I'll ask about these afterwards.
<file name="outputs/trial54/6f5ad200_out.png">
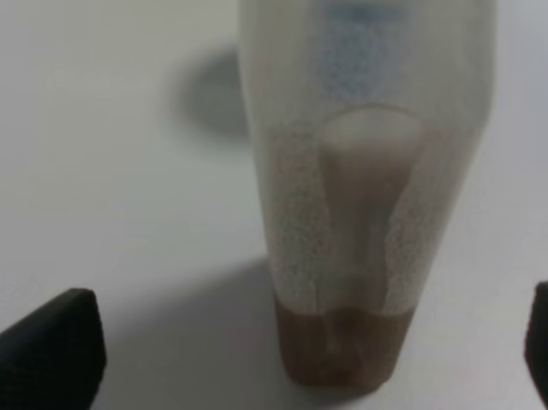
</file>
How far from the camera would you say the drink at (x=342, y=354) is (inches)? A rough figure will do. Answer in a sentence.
From the lens, the drink at (x=342, y=354) is about 6 in away.
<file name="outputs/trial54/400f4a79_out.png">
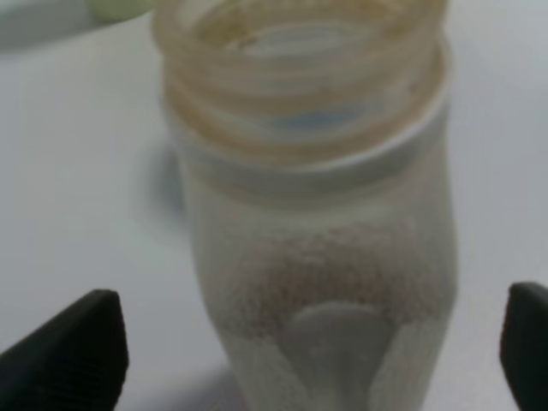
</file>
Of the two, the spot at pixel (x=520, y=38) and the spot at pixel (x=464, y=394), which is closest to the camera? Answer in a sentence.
Looking at the spot at pixel (x=520, y=38) and the spot at pixel (x=464, y=394), the camera sits closer to the spot at pixel (x=464, y=394).
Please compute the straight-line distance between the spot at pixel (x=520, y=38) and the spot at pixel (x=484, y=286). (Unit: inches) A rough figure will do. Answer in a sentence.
The estimated distance from the spot at pixel (x=484, y=286) to the spot at pixel (x=520, y=38) is 7 in.
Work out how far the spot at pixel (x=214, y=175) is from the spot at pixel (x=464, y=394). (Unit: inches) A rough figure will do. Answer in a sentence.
The estimated distance from the spot at pixel (x=464, y=394) to the spot at pixel (x=214, y=175) is 6 in.
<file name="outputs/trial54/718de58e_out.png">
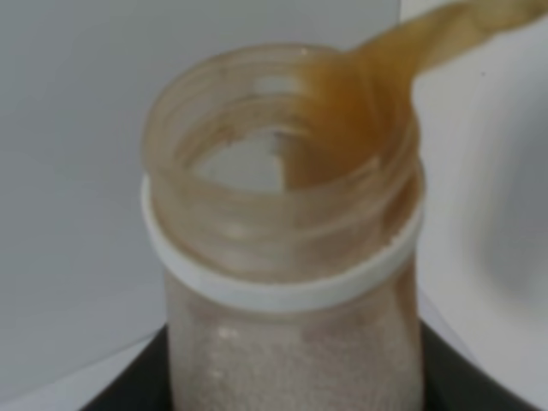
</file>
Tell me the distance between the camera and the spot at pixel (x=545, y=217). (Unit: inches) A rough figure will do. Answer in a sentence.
The camera is separated from the spot at pixel (x=545, y=217) by 12 in.
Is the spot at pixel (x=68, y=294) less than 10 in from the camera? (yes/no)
no
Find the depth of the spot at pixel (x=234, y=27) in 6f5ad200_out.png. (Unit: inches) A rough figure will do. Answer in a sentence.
The range from the camera to the spot at pixel (x=234, y=27) in 6f5ad200_out.png is 12 in.
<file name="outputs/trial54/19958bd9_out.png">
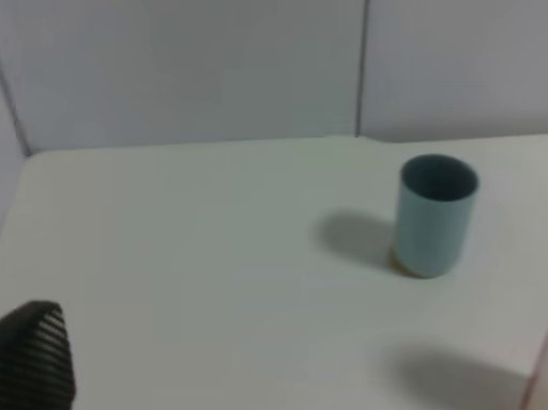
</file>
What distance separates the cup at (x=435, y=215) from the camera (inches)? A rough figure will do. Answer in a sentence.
The estimated depth of the cup at (x=435, y=215) from the camera is 21 in.
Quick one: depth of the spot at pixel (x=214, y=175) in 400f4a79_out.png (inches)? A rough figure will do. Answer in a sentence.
From the look of it, the spot at pixel (x=214, y=175) in 400f4a79_out.png is 10 in from the camera.
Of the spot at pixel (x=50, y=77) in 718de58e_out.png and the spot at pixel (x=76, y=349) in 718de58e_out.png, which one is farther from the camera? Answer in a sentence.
When the spot at pixel (x=76, y=349) in 718de58e_out.png and the spot at pixel (x=50, y=77) in 718de58e_out.png are compared by camera distance, the farther is the spot at pixel (x=76, y=349) in 718de58e_out.png.
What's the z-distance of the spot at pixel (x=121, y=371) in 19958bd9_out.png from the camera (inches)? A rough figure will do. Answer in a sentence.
The depth of the spot at pixel (x=121, y=371) in 19958bd9_out.png is 21 in.
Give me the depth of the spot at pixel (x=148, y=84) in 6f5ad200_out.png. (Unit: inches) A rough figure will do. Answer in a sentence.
From the lens, the spot at pixel (x=148, y=84) in 6f5ad200_out.png is about 11 in away.
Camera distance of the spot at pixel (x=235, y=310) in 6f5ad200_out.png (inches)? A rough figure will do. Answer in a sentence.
The distance between the lens and the spot at pixel (x=235, y=310) in 6f5ad200_out.png is 7 in.
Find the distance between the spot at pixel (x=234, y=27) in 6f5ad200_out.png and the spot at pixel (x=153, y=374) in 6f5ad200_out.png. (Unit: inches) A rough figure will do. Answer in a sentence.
The segment joining the spot at pixel (x=234, y=27) in 6f5ad200_out.png and the spot at pixel (x=153, y=374) in 6f5ad200_out.png has a length of 8 in.
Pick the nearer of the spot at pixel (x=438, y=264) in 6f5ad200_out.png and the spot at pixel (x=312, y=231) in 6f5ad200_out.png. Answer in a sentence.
Of the spot at pixel (x=438, y=264) in 6f5ad200_out.png and the spot at pixel (x=312, y=231) in 6f5ad200_out.png, the camera is closer to the spot at pixel (x=312, y=231) in 6f5ad200_out.png.
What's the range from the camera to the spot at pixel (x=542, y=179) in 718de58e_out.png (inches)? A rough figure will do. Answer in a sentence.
The z-distance from the camera to the spot at pixel (x=542, y=179) in 718de58e_out.png is 12 in.
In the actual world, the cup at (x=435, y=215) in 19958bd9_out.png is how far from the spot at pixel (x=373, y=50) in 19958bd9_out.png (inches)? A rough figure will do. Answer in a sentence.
The straight-line distance between the cup at (x=435, y=215) in 19958bd9_out.png and the spot at pixel (x=373, y=50) in 19958bd9_out.png is 10 in.
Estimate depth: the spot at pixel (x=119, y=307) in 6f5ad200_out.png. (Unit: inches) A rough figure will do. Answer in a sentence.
Along the camera's viewing axis, the spot at pixel (x=119, y=307) in 6f5ad200_out.png is 7 in out.
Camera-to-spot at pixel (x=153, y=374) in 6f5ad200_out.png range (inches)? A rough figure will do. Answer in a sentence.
The distance from the camera to the spot at pixel (x=153, y=374) in 6f5ad200_out.png comes out to 7 in.
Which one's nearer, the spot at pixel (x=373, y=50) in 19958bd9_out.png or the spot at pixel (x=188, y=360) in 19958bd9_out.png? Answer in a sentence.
Of the spot at pixel (x=188, y=360) in 19958bd9_out.png and the spot at pixel (x=373, y=50) in 19958bd9_out.png, the one nearer the lens is the spot at pixel (x=188, y=360) in 19958bd9_out.png.
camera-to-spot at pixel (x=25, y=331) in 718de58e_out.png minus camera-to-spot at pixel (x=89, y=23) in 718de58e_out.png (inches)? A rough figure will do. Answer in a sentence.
The offset in depth of the spot at pixel (x=25, y=331) in 718de58e_out.png relative to the spot at pixel (x=89, y=23) in 718de58e_out.png is 5 in.
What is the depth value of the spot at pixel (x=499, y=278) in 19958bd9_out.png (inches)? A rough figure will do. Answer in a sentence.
The camera sees the spot at pixel (x=499, y=278) in 19958bd9_out.png at a depth of 24 in.
